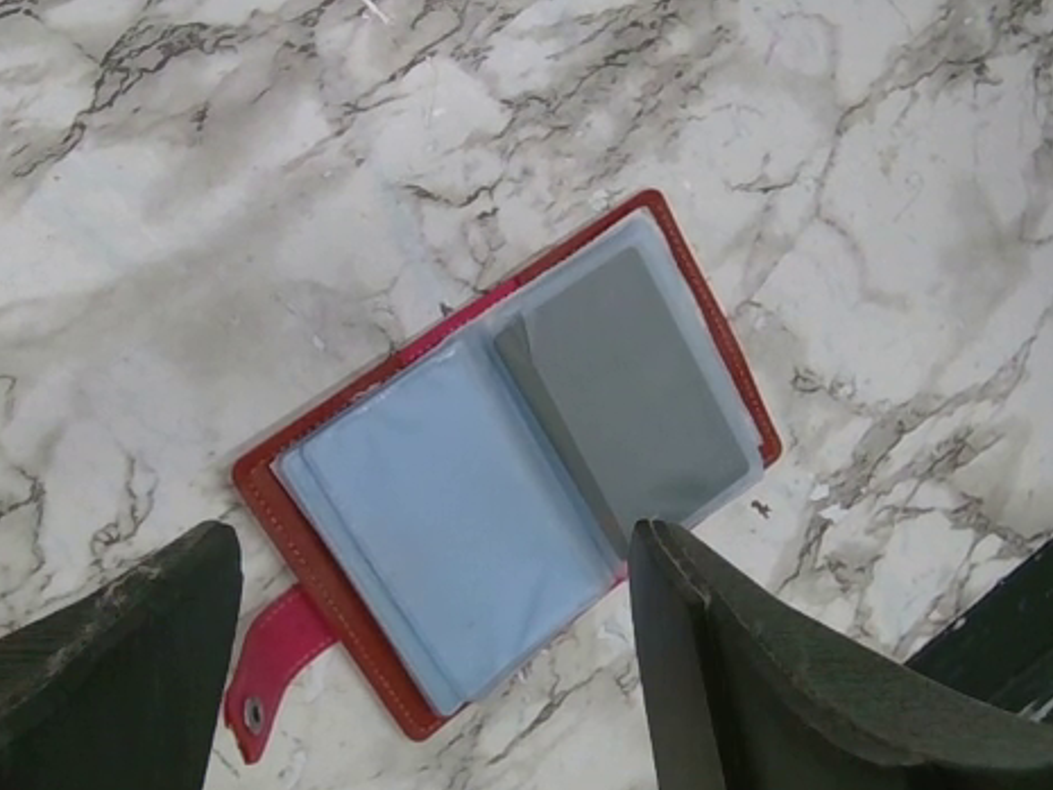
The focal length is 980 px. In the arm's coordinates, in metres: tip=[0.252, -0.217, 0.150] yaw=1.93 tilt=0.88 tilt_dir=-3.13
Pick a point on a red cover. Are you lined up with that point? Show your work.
Red cover: pixel (320, 578)
Spot straight below the gripper: (278, 462)
Error right in the image ~ 0.013 m
Error up in the image ~ -0.035 m
Image right, in the arm's axes = (cos(yaw), sin(yaw)) = (cos(1.93), sin(1.93)) = (-0.352, 0.936)
Image up, in the arm's axes = (-sin(yaw), cos(yaw)) = (-0.936, -0.352)
Move = error right * image right + error up * image up = 0.013 * (-0.352, 0.936) + (-0.035) * (-0.936, -0.352) = (0.028, 0.024) m
Goal = tip + move = (0.252, -0.217) + (0.028, 0.024) = (0.280, -0.193) m
Length of the move = sqrt(0.028**2 + 0.024**2) = 0.037 m
Lined up (within 0.02 m)? 0.037 >= 0.02, so no
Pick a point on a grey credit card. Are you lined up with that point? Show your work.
Grey credit card: pixel (601, 363)
Spot straight below the gripper: (278, 462)
Error right in the image ~ 0.098 m
Error up in the image ~ 0.026 m
Image right, in the arm's axes = (cos(yaw), sin(yaw)) = (cos(1.93), sin(1.93)) = (-0.352, 0.936)
Image up, in the arm's axes = (-sin(yaw), cos(yaw)) = (-0.936, -0.352)
Move = error right * image right + error up * image up = 0.098 * (-0.352, 0.936) + 0.026 * (-0.936, -0.352) = (-0.059, 0.083) m
Goal = tip + move = (0.252, -0.217) + (-0.059, 0.083) = (0.193, -0.134) m
Length of the move = sqrt((-0.059)**2 + 0.083**2) = 0.102 m
Lined up (within 0.02 m)? 0.102 >= 0.02, so no
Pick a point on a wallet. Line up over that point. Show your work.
Wallet: pixel (560, 419)
Spot straight below the gripper: (278, 462)
Error right in the image ~ 0.085 m
Error up in the image ~ 0.009 m
Image right, in the arm's axes = (cos(yaw), sin(yaw)) = (cos(1.93), sin(1.93)) = (-0.352, 0.936)
Image up, in the arm's axes = (-sin(yaw), cos(yaw)) = (-0.936, -0.352)
Move = error right * image right + error up * image up = 0.085 * (-0.352, 0.936) + 0.009 * (-0.936, -0.352) = (-0.038, 0.076) m
Goal = tip + move = (0.252, -0.217) + (-0.038, 0.076) = (0.214, -0.141) m
Length of the move = sqrt((-0.038)**2 + 0.076**2) = 0.085 m
Lined up already (within 0.02 m)? 0.085 >= 0.02, so no
